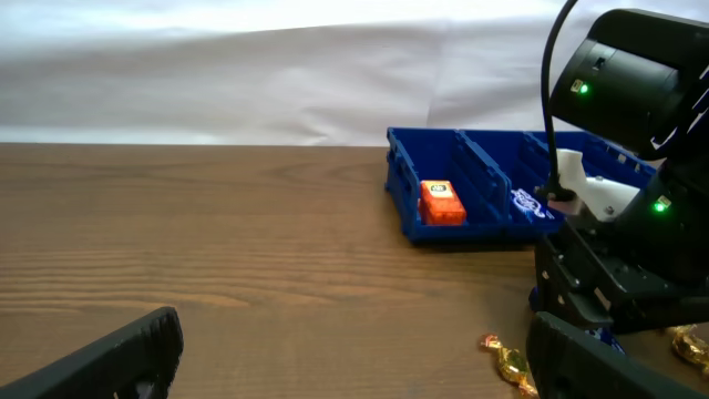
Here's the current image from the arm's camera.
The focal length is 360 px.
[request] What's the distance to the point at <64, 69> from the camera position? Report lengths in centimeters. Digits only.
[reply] 52.8
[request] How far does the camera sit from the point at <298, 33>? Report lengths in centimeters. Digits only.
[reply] 52.4
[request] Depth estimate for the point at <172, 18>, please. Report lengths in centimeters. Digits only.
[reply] 50.4
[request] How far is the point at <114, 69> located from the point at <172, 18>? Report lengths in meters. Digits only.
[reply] 0.121
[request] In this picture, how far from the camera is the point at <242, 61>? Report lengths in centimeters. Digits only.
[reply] 53.9
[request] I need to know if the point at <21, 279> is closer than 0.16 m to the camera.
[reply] no
